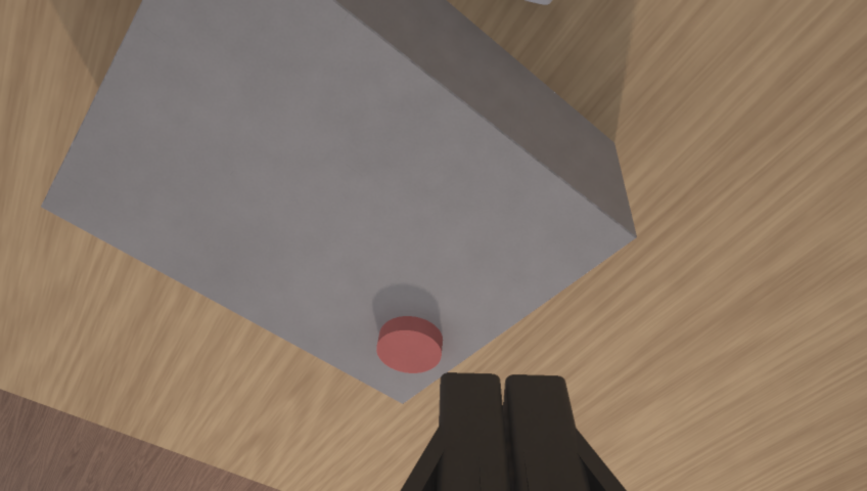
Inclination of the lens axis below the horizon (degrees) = 49
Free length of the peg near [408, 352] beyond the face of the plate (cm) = 0.8
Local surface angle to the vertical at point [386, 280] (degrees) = 90
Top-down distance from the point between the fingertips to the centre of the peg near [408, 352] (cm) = 13.2
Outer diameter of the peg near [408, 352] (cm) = 2.9
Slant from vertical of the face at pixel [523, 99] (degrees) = 0
